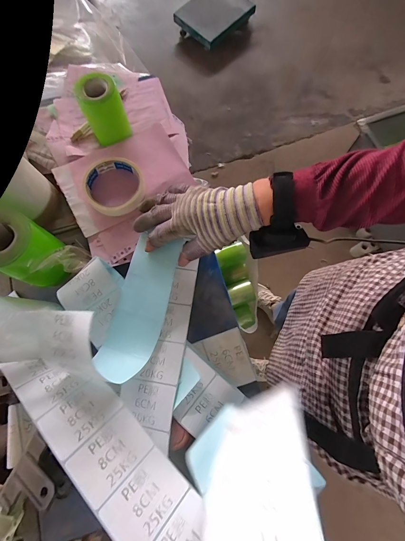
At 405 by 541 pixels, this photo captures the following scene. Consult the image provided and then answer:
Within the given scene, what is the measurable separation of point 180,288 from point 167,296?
0.071 feet

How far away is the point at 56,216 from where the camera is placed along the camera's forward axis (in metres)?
0.411

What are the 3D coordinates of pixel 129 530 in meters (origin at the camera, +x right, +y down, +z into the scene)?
(-0.063, 0.224, 0.230)

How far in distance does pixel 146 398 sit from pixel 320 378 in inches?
9.72

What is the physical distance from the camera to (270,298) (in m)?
1.226

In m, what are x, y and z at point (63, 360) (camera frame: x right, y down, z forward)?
(-0.140, 0.090, 0.269)

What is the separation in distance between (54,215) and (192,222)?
24.2cm

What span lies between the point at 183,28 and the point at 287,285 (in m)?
1.850

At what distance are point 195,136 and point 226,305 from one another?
1.436 metres

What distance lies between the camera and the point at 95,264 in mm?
364

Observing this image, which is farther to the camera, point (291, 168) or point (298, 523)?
point (291, 168)

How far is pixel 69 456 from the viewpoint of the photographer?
0.251 meters

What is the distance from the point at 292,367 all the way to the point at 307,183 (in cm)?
36.2

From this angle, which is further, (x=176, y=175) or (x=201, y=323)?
(x=176, y=175)

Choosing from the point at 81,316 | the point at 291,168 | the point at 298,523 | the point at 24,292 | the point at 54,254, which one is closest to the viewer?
the point at 298,523

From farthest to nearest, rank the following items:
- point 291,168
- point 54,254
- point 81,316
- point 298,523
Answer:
point 291,168 > point 54,254 > point 81,316 > point 298,523

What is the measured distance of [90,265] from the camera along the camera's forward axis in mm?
362

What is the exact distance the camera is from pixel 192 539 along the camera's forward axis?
0.235 meters

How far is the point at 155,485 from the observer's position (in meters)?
0.257

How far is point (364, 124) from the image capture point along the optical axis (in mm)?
1170

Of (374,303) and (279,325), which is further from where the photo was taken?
(279,325)

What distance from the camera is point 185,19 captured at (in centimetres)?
171.4

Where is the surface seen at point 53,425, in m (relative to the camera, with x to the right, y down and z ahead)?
(-0.150, 0.154, 0.267)
